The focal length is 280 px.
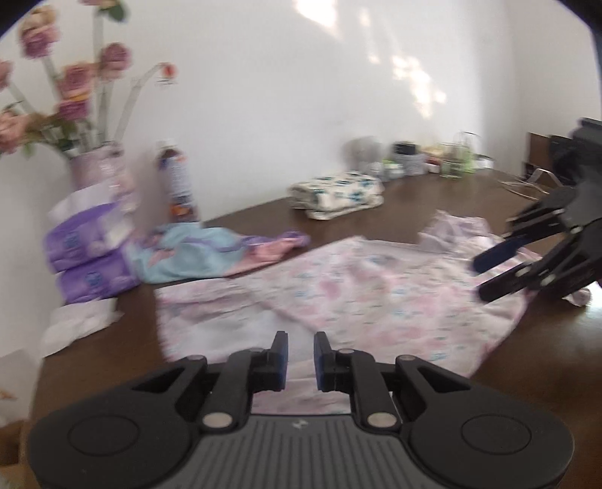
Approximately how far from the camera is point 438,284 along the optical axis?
320 millimetres

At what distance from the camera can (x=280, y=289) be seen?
336 millimetres

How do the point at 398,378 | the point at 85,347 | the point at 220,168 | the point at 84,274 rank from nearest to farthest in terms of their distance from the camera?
the point at 398,378 < the point at 85,347 < the point at 84,274 < the point at 220,168

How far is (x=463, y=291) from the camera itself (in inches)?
11.85

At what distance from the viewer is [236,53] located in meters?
0.497

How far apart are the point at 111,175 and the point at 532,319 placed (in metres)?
0.686

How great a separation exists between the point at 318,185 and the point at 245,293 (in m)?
0.319

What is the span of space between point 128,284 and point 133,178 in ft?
0.925

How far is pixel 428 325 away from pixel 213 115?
23.82 inches

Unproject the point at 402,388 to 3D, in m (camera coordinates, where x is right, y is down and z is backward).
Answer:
(0.033, 0.039, -0.084)

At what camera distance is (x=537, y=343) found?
0.210 meters

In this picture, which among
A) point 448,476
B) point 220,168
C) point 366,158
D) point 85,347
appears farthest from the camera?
point 366,158

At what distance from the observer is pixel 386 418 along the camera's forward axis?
60 millimetres

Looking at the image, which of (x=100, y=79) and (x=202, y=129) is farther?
(x=202, y=129)

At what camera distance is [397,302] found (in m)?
0.302

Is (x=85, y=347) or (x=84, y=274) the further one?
(x=84, y=274)

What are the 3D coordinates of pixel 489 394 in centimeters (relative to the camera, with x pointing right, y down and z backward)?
(5.3, 3.5, -6.1)

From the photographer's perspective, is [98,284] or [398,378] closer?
[398,378]

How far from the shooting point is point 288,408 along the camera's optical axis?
200 millimetres

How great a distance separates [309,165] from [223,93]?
299mm

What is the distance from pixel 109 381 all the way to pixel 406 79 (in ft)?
3.451

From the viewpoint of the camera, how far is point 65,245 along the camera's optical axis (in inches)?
12.28

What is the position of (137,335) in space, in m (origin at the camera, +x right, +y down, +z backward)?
(-0.208, 0.081, -0.305)
